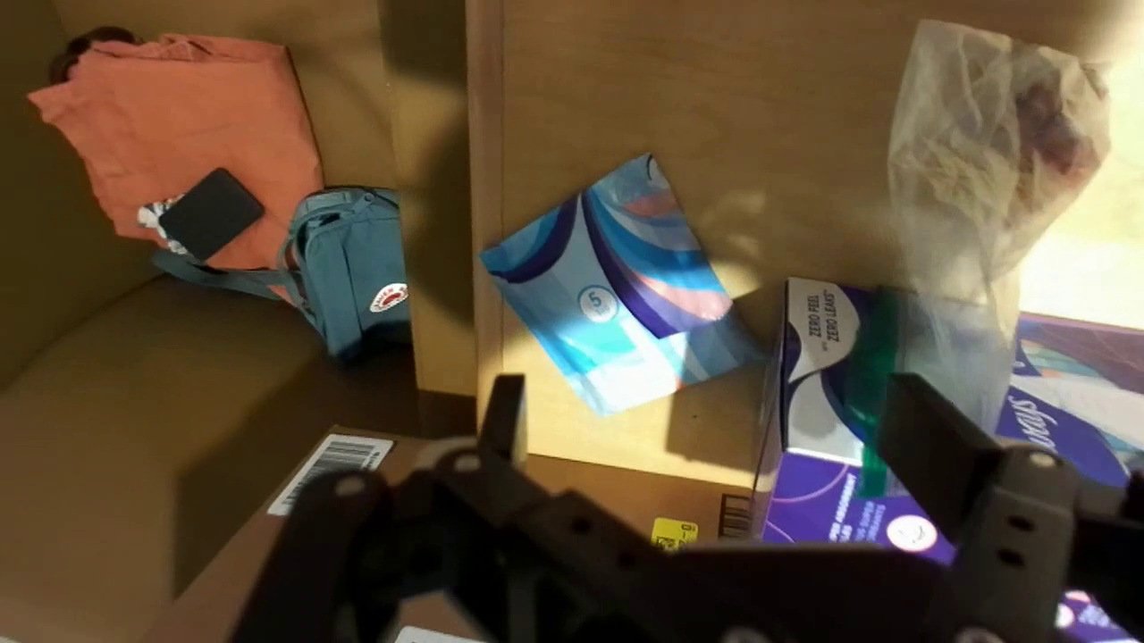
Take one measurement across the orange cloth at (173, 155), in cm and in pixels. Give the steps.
True span ≈ 25.4 cm
Edges: (86, 164), (312, 141)
Span in the image = √((312 − 86)² + (164 − 141)²) = 227 px
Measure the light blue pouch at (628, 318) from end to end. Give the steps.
True span ≈ 12.8 cm
Edges: (563, 202), (670, 393)
Span in the image = √((670 − 563)² + (393 − 202)²) = 219 px
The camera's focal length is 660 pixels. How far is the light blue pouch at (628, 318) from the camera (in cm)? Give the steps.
Depth = focal length × true span ÷ span in the image = 660 × 12.8 ÷ 219 = 38.6 cm
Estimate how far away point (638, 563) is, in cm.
8.4
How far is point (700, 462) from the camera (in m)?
0.413
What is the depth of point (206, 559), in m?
0.623
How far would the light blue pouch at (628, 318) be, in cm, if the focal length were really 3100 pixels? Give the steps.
Depth = focal length × true span ÷ span in the image = 3100 × 12.8 ÷ 219 = 181.2 cm
